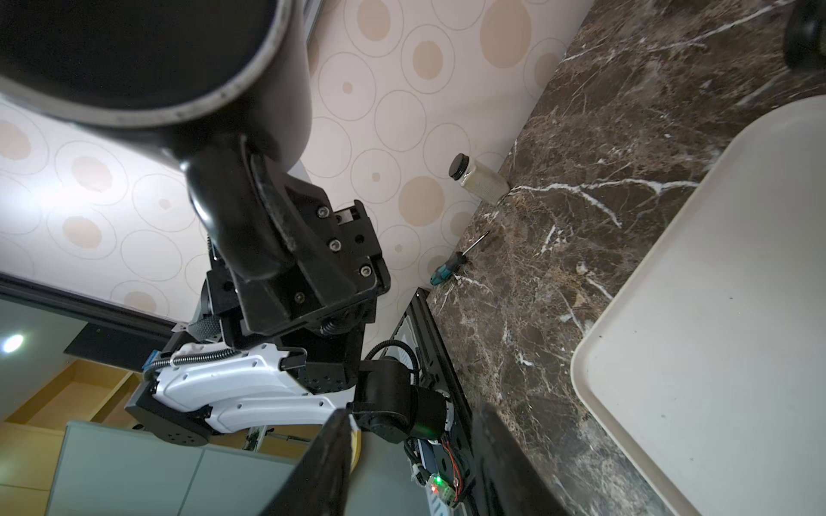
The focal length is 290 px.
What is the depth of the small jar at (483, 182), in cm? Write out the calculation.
Physical span ≈ 11.3 cm
Edge pixels: (451, 163), (505, 195)
Span in the image = sqrt((505 - 451)^2 + (195 - 163)^2) = 63 px
Distance = focal length * physical span / span in the image = 290 * 11.3 / 63 = 52.0 cm
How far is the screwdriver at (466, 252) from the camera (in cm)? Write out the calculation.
Physical span ≈ 14.8 cm
Edge pixels: (430, 283), (487, 235)
Span in the image = sqrt((487 - 430)^2 + (283 - 235)^2) = 75 px
Distance = focal length * physical span / span in the image = 290 * 14.8 / 75 = 57.2 cm
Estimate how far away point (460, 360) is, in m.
0.466
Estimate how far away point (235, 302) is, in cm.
17.3
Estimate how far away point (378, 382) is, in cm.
36.3
